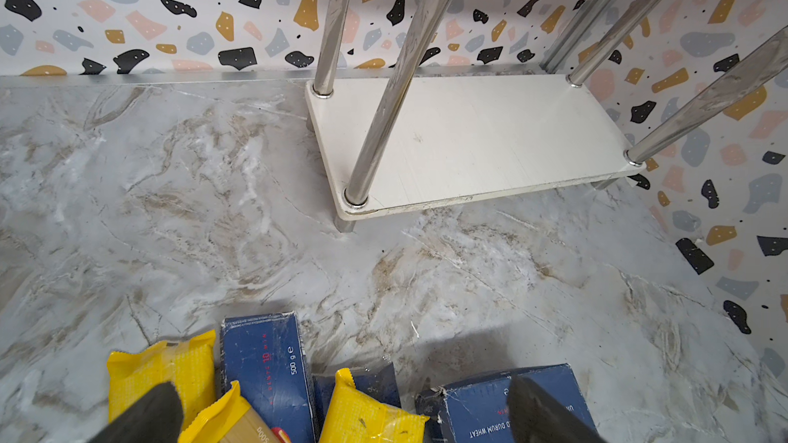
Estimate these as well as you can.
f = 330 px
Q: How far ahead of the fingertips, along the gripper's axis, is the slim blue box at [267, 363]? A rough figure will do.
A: Close to 6 in.
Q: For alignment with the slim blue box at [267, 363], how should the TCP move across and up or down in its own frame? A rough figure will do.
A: Move 3 in to the left and 6 in down.
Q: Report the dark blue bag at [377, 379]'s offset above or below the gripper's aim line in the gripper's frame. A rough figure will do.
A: You'd move 8 in down.
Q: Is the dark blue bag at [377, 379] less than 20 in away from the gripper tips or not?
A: yes
